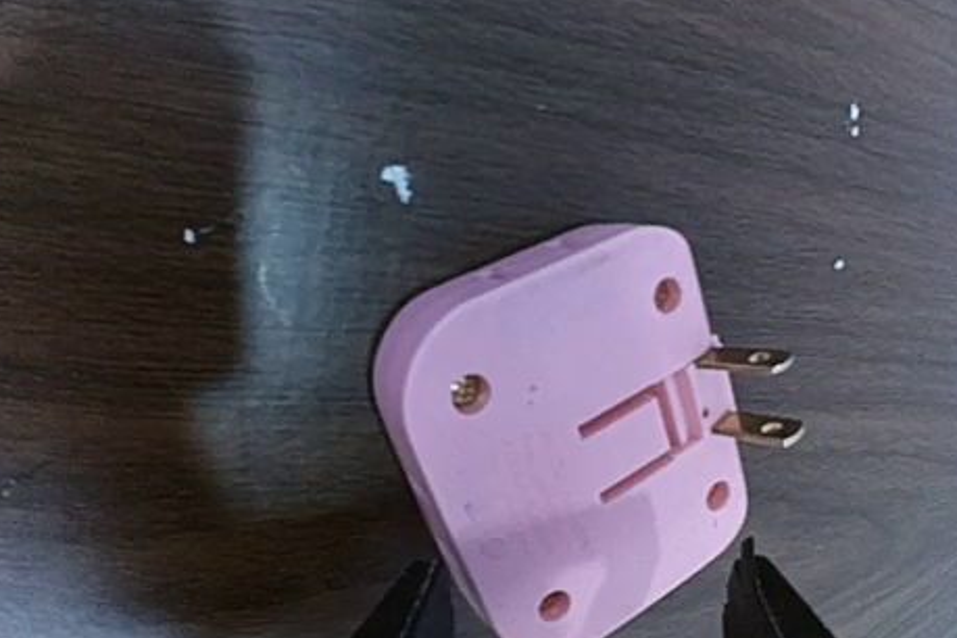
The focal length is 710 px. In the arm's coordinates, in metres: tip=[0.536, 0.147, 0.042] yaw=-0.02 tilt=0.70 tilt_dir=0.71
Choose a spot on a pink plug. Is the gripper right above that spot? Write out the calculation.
Pink plug: at (568, 440)
Going straight down, the gripper lands at: (554, 569)
Gap right in the picture ≈ 0.003 m
Gap up in the picture ≈ 0.022 m
Picture right, in the arm's axes = (cos(yaw), sin(yaw)) = (cos(-0.02), sin(-0.02)) = (1.000, -0.020)
Picture up, in the arm's axes = (-sin(yaw), cos(yaw)) = (0.020, 1.000)
Move = gap right × picture right + gap up × picture up = 0.003 × (1.000, -0.020) + 0.022 × (0.020, 1.000) = (0.003, 0.022) m
Target = tip + move = (0.536, 0.147) + (0.003, 0.022) = (0.539, 0.169) m
Length of the move = √(0.003² + 0.022²) = 0.022 m
Lined up (within 0.02 m)? 0.022 ≥ 0.02, so no
